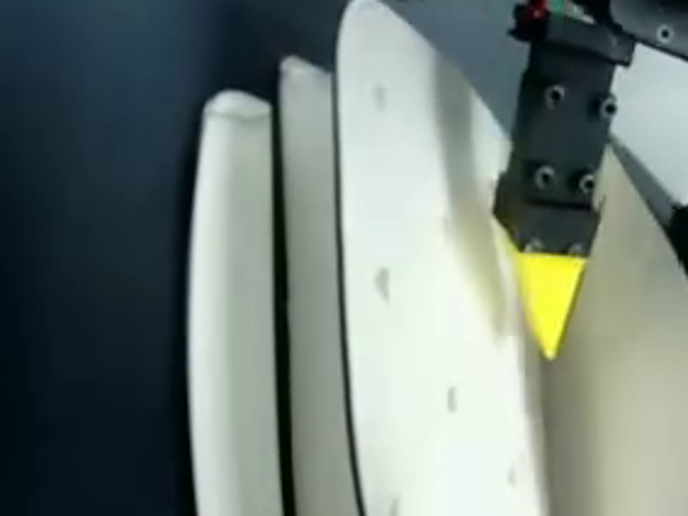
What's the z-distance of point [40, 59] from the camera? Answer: Approximately 12.8 centimetres.
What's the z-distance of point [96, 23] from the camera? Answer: Approximately 14.3 centimetres.
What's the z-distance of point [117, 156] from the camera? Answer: Approximately 13.8 centimetres.
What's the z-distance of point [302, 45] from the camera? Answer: Approximately 20.0 centimetres.
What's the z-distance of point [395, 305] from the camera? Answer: Approximately 12.0 centimetres.
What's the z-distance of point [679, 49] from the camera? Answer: Approximately 10.1 centimetres.
